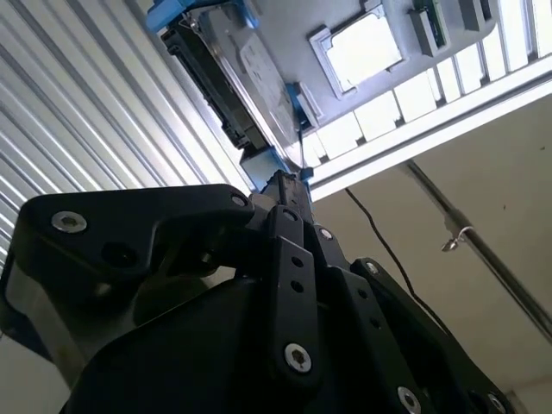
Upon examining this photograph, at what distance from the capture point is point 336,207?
132.7 centimetres

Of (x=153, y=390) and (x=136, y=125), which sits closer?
(x=153, y=390)

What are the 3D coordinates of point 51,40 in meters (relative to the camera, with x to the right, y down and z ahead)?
(-0.187, -0.137, 0.283)

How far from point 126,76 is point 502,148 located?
1.242 m

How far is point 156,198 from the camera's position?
9.2 centimetres

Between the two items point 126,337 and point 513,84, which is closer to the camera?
point 126,337

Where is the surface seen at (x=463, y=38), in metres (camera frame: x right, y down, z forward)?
(0.154, -0.135, 0.274)

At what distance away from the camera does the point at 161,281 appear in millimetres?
90

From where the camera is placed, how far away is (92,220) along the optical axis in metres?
0.075

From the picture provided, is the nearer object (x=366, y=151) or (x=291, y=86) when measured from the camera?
(x=291, y=86)

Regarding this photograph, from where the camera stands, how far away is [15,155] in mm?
338

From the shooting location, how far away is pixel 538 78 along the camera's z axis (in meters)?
0.304

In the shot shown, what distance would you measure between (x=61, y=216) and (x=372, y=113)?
293 mm

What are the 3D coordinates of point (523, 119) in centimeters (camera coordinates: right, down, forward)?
(81.6, -28.0, 110.5)

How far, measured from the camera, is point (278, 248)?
3.79 inches

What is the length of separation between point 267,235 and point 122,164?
0.285m

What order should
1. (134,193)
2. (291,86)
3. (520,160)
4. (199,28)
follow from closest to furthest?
(134,193), (199,28), (291,86), (520,160)

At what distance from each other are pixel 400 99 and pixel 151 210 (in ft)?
0.930

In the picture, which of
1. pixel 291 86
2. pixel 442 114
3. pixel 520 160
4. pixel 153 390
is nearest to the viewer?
pixel 153 390

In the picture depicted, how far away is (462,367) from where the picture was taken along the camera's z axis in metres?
0.087

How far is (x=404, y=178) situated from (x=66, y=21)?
3.840ft

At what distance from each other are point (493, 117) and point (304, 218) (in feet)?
0.924

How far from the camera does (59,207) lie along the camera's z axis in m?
0.073
